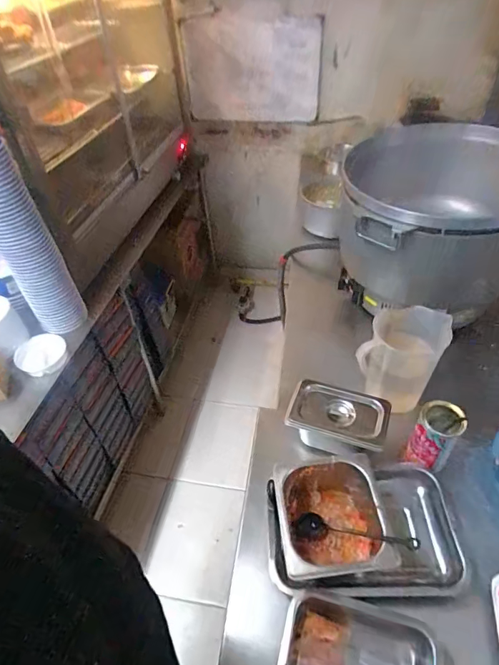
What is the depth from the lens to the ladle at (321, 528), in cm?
64.6
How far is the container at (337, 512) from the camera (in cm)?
66.2
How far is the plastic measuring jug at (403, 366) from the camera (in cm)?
89.0
